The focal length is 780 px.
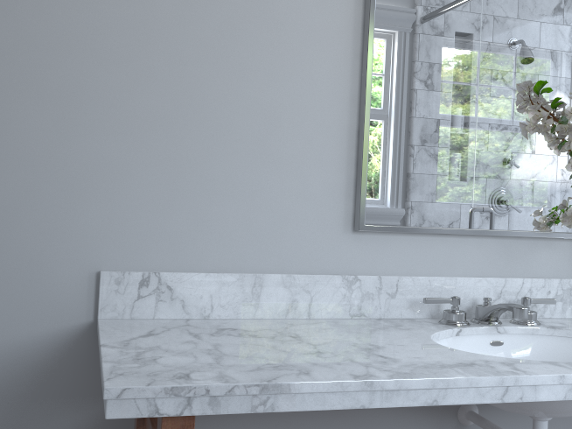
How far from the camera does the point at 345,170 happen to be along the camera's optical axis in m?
1.97

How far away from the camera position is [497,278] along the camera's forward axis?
2061 millimetres

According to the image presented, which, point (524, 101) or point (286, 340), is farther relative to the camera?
point (524, 101)

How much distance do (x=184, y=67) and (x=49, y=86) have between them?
306mm

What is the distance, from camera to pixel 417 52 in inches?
77.7

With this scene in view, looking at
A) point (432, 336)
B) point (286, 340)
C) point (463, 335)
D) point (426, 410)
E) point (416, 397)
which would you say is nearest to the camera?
point (416, 397)

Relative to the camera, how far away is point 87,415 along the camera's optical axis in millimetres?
1835

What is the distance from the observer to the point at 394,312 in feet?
6.53

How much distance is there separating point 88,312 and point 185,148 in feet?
1.44

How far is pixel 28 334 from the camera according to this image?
1.80m

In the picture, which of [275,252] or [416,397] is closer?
[416,397]

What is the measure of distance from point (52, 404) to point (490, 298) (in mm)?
1086

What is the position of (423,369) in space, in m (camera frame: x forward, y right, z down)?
(1.42, 0.25, 0.28)

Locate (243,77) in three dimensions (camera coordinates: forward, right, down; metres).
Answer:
(1.89, -0.10, -0.33)

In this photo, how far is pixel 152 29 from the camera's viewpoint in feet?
6.02

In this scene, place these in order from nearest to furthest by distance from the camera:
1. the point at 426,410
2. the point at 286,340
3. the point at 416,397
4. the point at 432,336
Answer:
1. the point at 416,397
2. the point at 286,340
3. the point at 432,336
4. the point at 426,410

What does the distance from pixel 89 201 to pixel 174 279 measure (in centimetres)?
26

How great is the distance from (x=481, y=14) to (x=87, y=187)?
110cm

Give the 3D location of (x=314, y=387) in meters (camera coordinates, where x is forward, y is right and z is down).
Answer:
(1.30, 0.05, 0.28)

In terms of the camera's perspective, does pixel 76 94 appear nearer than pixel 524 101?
Yes

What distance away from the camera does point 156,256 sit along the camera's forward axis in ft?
6.10

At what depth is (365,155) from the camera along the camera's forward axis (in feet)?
6.38

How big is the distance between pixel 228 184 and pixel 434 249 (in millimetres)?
573
